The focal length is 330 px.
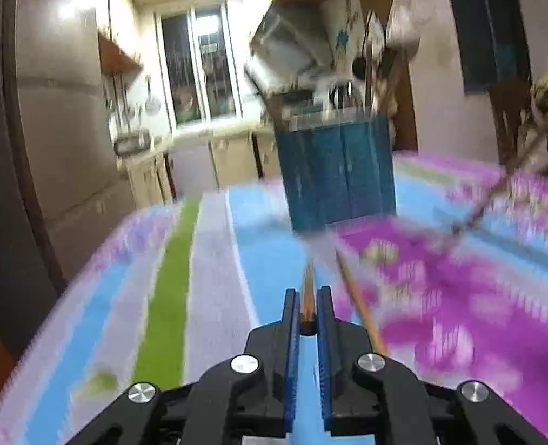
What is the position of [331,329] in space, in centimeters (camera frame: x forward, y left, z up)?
(9.0, -1.6, -3.1)

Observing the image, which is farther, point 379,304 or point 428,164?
point 428,164

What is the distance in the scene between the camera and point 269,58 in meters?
3.11

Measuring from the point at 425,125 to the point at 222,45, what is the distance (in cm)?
263.8

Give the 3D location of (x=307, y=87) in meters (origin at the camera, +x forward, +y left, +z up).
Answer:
(2.154, -0.219, 0.934)

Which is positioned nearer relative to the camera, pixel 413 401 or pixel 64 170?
pixel 413 401

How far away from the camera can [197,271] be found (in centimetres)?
37.5

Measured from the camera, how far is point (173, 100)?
326.2 centimetres

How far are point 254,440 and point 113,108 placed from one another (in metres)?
3.35

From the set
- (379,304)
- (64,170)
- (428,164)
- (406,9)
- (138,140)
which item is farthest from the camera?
(138,140)

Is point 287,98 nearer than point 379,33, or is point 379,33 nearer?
point 379,33

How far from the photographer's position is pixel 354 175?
39.9 cm

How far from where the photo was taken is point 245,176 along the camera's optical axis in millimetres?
3040

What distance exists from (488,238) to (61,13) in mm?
1139

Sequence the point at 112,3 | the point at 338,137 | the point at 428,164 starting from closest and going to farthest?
the point at 338,137, the point at 428,164, the point at 112,3

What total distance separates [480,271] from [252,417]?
26.3 cm

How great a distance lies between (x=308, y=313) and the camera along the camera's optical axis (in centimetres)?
11.1

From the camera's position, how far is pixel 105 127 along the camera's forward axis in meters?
1.05

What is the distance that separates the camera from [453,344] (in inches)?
7.23

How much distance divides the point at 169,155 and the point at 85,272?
104.07 inches

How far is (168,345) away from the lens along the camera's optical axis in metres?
0.25

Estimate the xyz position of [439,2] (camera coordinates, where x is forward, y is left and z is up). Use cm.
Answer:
(127.0, -81.6, 113.8)

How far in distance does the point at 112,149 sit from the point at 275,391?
123.2 cm
